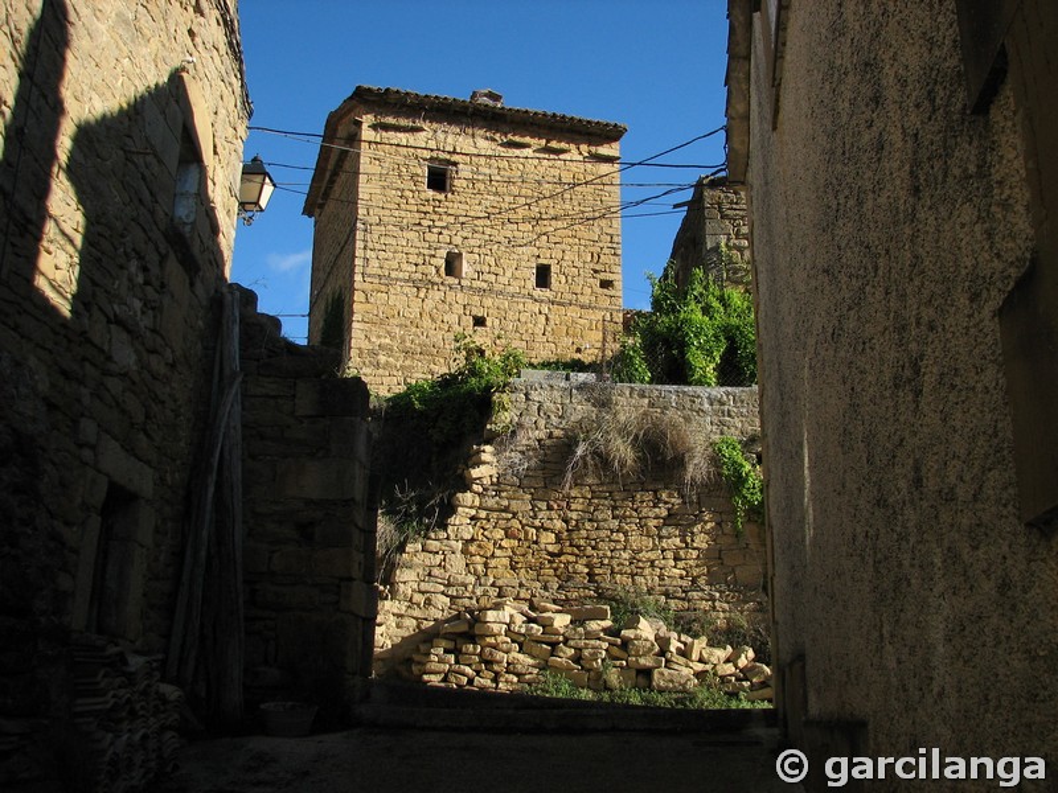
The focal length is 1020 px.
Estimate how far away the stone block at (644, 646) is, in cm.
1110.9
